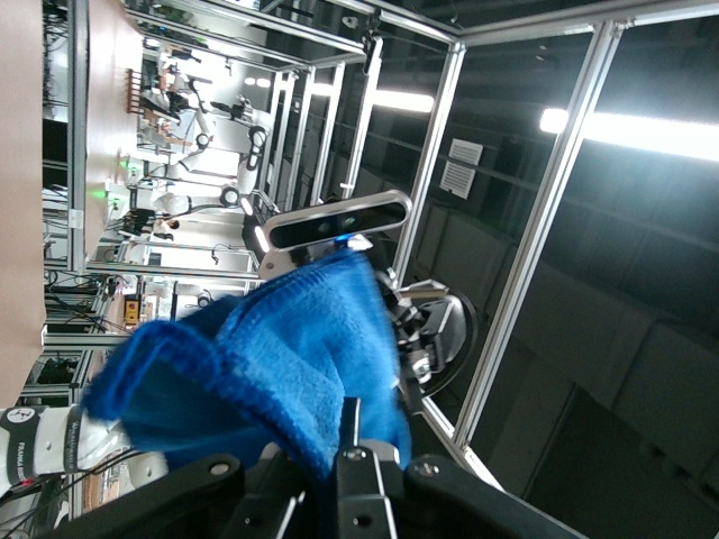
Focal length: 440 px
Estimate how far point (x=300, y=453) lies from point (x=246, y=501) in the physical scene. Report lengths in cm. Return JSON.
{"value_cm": 2.2}

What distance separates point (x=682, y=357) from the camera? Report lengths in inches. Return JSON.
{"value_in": 73.2}

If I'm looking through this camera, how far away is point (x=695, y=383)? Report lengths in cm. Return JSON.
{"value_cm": 180.7}

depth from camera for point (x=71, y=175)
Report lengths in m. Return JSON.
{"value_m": 1.663}

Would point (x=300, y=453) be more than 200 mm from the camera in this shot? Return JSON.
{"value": false}

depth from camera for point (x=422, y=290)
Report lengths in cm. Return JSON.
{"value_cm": 40.9}

